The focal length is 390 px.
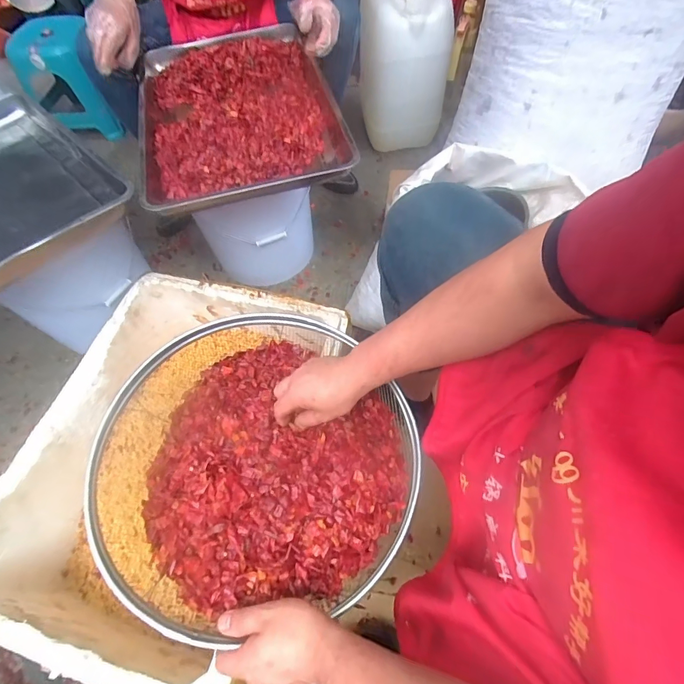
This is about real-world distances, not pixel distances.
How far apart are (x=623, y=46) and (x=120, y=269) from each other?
1193mm

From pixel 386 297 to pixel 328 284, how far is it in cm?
52.3

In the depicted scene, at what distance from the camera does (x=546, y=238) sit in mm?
357

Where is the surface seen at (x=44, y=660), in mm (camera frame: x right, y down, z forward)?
(-357, 383, 471)

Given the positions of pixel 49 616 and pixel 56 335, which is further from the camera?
pixel 56 335

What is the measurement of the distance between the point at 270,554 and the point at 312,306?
0.41 m

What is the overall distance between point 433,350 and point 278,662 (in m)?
0.34

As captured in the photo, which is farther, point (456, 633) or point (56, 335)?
point (56, 335)

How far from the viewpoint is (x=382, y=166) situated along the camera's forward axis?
1374 millimetres

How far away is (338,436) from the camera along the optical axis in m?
0.54

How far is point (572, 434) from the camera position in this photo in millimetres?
298

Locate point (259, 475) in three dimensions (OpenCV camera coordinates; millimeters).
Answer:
(-105, 171, 499)

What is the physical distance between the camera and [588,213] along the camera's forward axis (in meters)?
0.31

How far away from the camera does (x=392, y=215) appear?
52.1 centimetres

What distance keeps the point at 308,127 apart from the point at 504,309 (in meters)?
0.62

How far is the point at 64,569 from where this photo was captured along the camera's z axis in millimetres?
729

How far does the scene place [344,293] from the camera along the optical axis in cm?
107.1

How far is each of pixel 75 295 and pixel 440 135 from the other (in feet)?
3.86

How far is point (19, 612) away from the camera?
52.6cm

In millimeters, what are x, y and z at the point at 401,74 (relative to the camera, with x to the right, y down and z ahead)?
(179, -804, 1177)

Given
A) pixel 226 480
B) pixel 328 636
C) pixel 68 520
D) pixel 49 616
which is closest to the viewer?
pixel 328 636

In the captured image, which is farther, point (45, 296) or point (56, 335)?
point (56, 335)

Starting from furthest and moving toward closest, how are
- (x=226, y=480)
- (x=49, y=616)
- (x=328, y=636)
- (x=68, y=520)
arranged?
(x=68, y=520)
(x=49, y=616)
(x=226, y=480)
(x=328, y=636)
